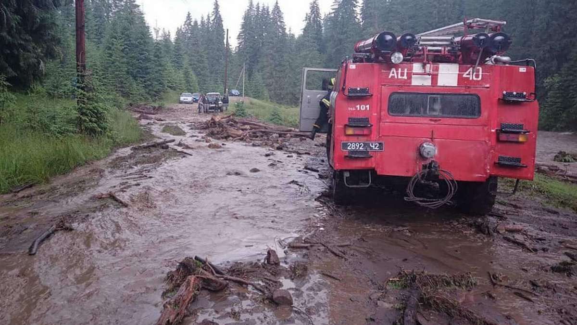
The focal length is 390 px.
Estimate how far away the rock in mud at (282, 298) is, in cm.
379.3
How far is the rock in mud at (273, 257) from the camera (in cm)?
473.8
